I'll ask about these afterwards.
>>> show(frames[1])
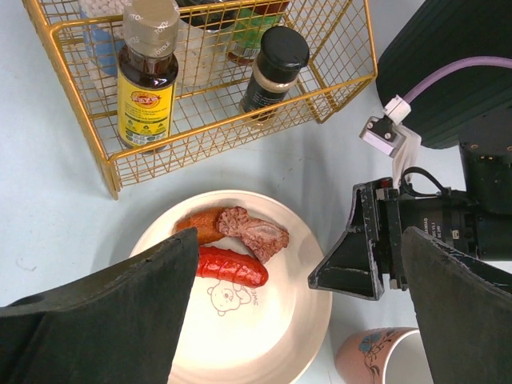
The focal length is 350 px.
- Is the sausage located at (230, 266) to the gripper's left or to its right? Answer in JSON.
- {"answer": "left"}
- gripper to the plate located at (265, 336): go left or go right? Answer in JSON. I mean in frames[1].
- {"answer": "left"}
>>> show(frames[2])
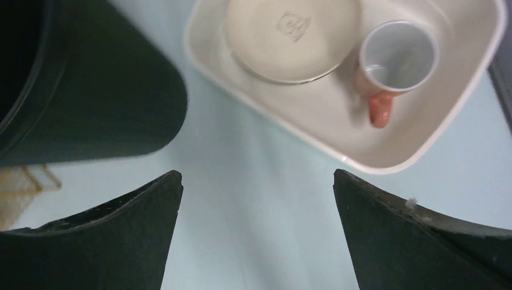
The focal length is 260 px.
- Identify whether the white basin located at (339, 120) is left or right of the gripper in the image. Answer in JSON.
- {"answer": "right"}
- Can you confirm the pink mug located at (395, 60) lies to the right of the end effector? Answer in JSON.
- {"answer": true}
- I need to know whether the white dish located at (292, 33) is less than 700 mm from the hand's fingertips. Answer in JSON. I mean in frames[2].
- {"answer": true}
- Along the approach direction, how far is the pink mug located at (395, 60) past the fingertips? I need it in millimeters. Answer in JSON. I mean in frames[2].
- {"answer_mm": 241}
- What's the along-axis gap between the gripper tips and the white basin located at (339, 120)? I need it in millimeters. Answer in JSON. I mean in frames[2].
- {"answer_mm": 199}
